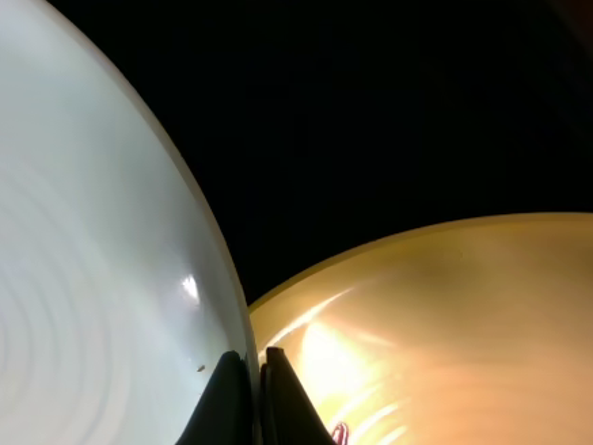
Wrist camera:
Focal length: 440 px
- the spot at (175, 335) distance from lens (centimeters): 10.7
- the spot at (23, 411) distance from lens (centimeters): 11.3
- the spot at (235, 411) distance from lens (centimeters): 6.7
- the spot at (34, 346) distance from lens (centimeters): 11.1
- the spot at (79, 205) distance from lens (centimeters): 10.3
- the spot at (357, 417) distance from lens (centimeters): 12.8
